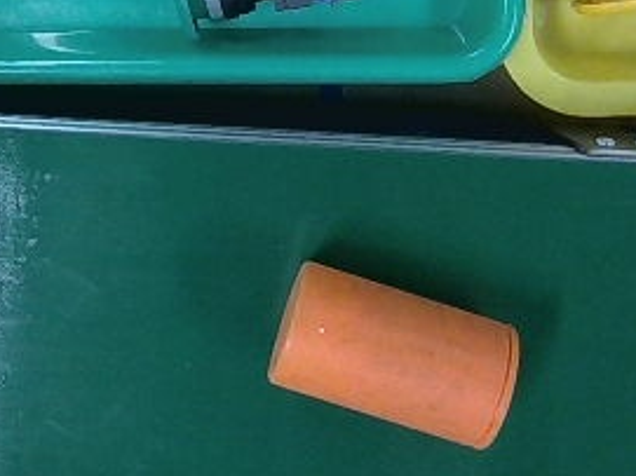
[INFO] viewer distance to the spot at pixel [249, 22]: 45.4 cm.
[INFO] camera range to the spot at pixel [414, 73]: 43.5 cm.
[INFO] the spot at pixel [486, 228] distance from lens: 41.4 cm.
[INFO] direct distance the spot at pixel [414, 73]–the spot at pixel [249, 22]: 7.4 cm.
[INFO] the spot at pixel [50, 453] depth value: 43.3 cm.
